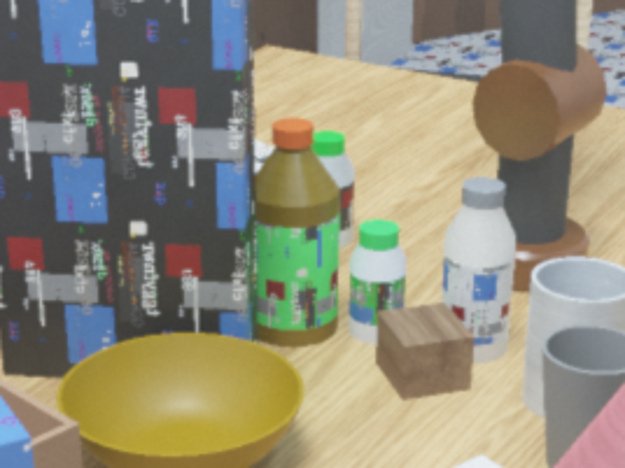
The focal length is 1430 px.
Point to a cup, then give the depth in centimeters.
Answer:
(581, 390), 87.2 centimeters

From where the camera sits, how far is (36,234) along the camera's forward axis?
983 millimetres

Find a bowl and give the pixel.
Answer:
(180, 406)

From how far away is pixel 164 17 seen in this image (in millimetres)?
913

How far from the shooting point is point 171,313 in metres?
0.997

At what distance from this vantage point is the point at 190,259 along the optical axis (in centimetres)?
97.9

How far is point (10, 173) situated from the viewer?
0.966 metres

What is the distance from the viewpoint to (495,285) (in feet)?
3.377
